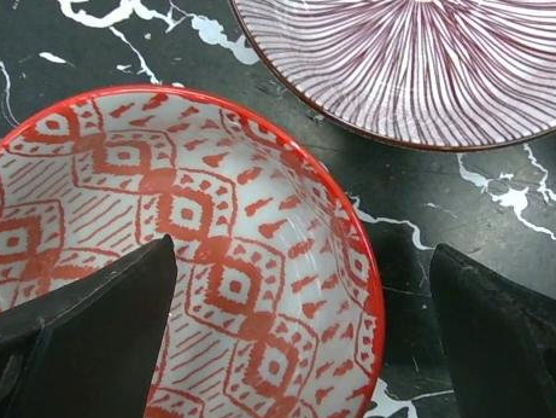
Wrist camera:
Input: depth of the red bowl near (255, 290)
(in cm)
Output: It's 16.5 cm away.
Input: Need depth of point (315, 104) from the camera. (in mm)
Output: About 109 mm.
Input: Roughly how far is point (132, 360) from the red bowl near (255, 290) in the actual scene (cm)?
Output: Around 5.4 cm.
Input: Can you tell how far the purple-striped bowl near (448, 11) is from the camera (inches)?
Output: Depth: 5.7 in.
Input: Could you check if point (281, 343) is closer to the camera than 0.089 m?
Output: No.
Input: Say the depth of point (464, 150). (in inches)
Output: I'd estimate 4.1 in.
